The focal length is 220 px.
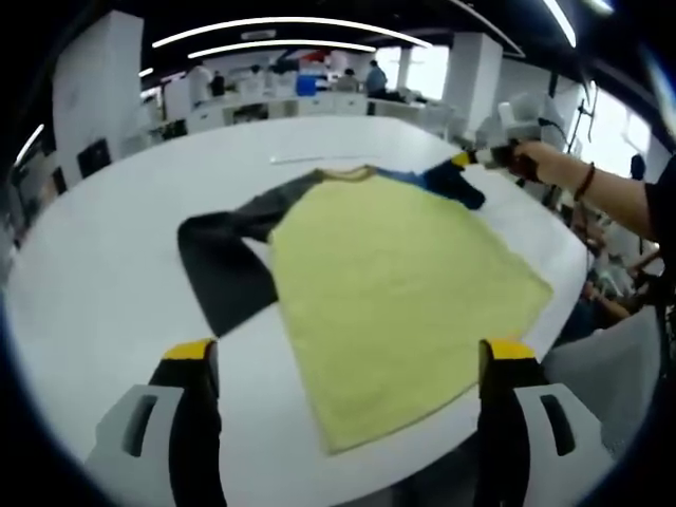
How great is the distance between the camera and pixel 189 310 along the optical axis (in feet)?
0.650

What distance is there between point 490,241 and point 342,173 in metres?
0.307

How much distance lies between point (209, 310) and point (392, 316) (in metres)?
0.192

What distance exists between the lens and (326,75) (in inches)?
165.12

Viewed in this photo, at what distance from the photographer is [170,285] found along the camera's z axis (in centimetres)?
21.7

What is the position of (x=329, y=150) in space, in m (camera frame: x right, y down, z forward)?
(-0.047, -0.266, 0.554)

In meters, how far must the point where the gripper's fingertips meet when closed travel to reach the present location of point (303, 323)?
0.089

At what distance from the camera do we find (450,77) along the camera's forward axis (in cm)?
310.9

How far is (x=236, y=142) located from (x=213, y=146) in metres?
0.082

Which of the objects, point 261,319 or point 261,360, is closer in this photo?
point 261,360

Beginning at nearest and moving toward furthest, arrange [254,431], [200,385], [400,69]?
[200,385], [254,431], [400,69]

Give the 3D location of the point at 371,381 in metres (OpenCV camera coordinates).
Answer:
(0.021, 0.110, 0.165)

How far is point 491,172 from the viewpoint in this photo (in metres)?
0.607

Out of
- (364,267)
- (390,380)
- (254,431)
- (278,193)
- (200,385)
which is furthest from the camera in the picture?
(278,193)

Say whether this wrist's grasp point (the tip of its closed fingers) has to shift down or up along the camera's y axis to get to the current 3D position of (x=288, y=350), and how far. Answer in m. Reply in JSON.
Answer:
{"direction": "down", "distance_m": 0.039}

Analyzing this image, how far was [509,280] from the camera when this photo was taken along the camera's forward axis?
0.260m

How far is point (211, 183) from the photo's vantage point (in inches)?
15.94

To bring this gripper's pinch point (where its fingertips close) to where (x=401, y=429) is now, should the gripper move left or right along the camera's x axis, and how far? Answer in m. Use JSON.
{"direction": "right", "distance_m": 0.047}

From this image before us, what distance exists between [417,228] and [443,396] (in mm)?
237

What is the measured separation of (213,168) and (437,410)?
61.9 centimetres

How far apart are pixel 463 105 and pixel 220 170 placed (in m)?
4.449

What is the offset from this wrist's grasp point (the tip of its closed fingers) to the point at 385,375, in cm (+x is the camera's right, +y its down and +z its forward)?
(3.5, 5.6, 4.5)

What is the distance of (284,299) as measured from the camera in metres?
0.221

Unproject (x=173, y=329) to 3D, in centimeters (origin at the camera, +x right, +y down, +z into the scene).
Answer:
(-18.5, 8.4, 17.7)

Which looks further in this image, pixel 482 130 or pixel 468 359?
pixel 482 130

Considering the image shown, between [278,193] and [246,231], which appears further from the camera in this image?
[278,193]

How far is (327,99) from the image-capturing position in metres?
1.951
